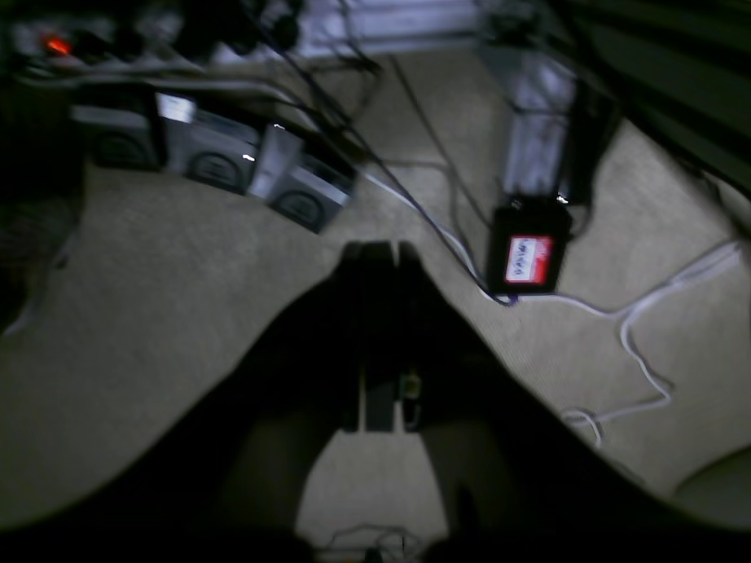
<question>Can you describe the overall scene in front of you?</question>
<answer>I'm looking at a dim, cluttered greyish-beige surface with dark box-shaped items and thin cables running across it. My dark gripper reaches up from the bottom of the view. Much of the scene is in shadow and slightly blurry.</answer>
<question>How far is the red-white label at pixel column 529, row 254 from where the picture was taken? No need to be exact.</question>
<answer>That's 605 mm.</answer>
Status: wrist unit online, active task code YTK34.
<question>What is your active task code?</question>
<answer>My active task code is YTK34.</answer>
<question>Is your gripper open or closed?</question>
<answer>My gripper looks closed, or very nearly so.</answer>
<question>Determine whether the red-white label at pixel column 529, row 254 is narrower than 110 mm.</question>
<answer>Yes.</answer>
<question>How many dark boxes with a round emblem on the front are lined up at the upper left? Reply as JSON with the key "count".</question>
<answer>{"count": 3}</answer>
